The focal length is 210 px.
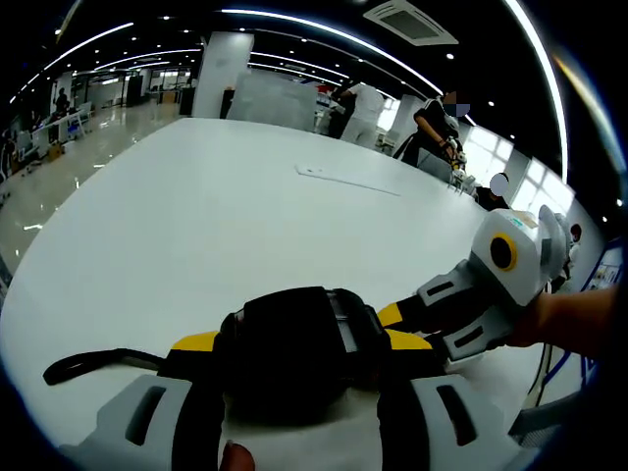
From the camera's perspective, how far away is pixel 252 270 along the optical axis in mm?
202

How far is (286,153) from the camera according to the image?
547 millimetres

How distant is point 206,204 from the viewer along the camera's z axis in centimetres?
26.5

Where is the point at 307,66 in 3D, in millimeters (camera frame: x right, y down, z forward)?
(-77, -5326, 4731)

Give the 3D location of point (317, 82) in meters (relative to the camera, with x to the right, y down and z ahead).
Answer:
(0.231, -4.942, 5.188)

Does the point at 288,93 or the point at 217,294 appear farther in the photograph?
the point at 288,93

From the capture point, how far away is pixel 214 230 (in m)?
0.230

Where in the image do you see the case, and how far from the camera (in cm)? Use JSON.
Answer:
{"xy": [296, 351], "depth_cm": 7.0}

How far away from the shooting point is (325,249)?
0.264 meters

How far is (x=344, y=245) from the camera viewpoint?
28.1 centimetres

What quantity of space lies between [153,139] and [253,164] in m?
0.370

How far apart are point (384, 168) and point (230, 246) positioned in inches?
30.11

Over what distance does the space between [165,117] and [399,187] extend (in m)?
5.155

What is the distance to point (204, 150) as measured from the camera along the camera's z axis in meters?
0.428

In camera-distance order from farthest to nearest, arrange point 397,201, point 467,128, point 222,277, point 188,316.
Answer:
point 467,128 → point 397,201 → point 222,277 → point 188,316

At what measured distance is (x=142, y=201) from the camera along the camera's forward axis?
0.226 m

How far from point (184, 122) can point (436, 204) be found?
1.062 metres

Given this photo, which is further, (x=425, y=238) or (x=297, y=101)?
(x=297, y=101)
